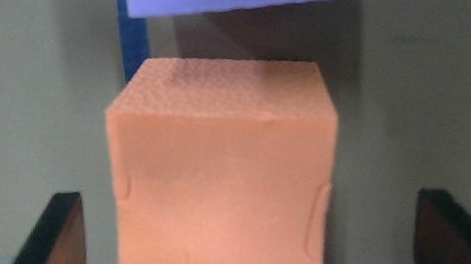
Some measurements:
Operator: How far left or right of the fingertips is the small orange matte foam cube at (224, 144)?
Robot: 0.3 in to the left
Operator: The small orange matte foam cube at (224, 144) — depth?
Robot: 5.1 in
